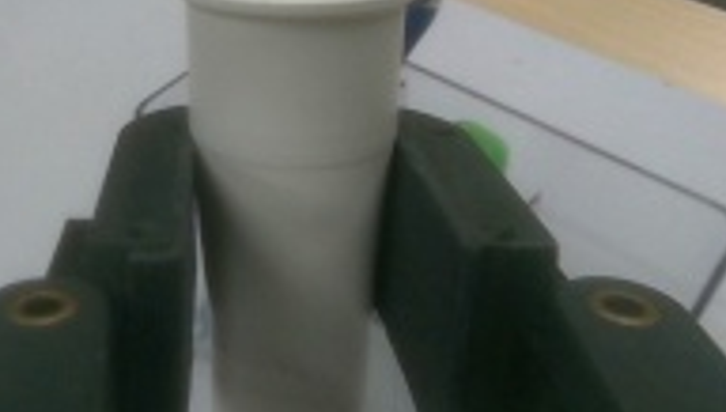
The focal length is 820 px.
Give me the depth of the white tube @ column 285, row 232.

From the viewpoint of this photo, the white tube @ column 285, row 232 is 8.2 centimetres away.

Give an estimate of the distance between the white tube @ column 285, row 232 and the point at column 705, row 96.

The direct distance between the white tube @ column 285, row 232 and the point at column 705, row 96 works out to 36.0 centimetres.

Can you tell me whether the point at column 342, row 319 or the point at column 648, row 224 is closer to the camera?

Depth-wise, of the point at column 342, row 319 and the point at column 648, row 224, the nearer is the point at column 342, row 319.

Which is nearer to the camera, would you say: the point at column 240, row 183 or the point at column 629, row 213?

Of the point at column 240, row 183 and the point at column 629, row 213, the lower depth value goes to the point at column 240, row 183.

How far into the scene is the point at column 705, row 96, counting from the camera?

The distance between the camera and the point at column 705, row 96 comes out to 40.0 centimetres.

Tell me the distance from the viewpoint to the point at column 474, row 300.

Looking through the camera, the point at column 474, row 300 is about 7.2 centimetres away.

